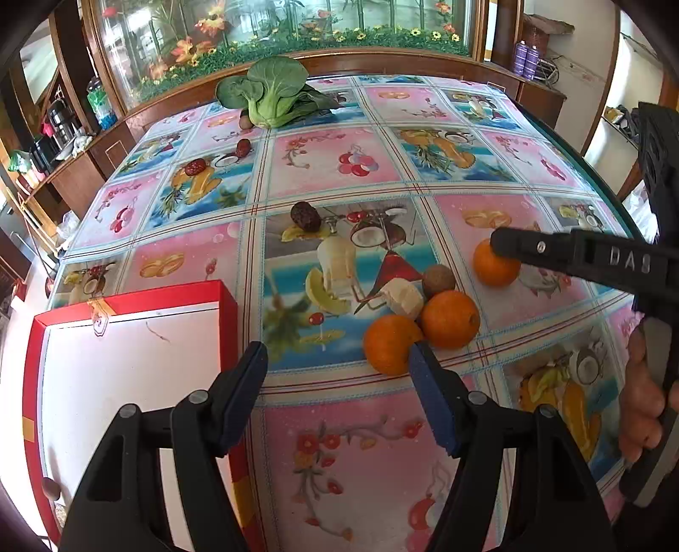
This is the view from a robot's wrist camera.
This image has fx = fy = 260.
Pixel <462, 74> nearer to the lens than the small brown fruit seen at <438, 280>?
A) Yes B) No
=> B
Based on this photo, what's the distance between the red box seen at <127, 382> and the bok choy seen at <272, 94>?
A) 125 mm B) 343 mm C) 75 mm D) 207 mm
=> B
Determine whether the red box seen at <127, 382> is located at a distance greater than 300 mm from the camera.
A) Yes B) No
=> B
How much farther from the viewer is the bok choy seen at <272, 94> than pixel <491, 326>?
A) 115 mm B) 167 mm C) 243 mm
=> A
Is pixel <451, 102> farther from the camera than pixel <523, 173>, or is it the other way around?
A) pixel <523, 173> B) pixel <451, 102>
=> B
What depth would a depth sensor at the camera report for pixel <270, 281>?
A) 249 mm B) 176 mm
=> B
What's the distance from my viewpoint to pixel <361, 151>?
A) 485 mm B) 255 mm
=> B
